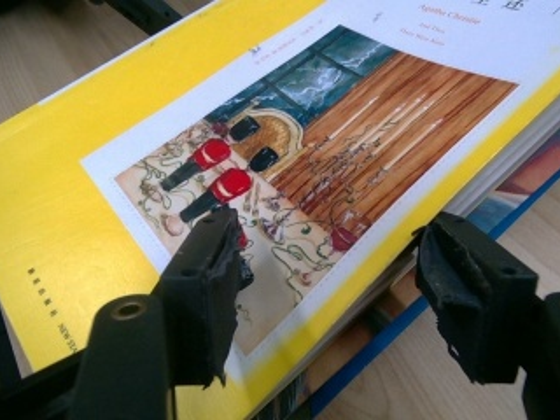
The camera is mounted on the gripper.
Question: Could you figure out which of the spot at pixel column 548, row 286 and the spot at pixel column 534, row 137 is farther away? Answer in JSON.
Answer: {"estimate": "spot at pixel column 548, row 286"}

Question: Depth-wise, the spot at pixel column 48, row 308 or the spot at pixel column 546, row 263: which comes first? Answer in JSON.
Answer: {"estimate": "spot at pixel column 48, row 308"}

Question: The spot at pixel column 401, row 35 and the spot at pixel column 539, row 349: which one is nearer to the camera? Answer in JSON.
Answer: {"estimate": "spot at pixel column 539, row 349"}

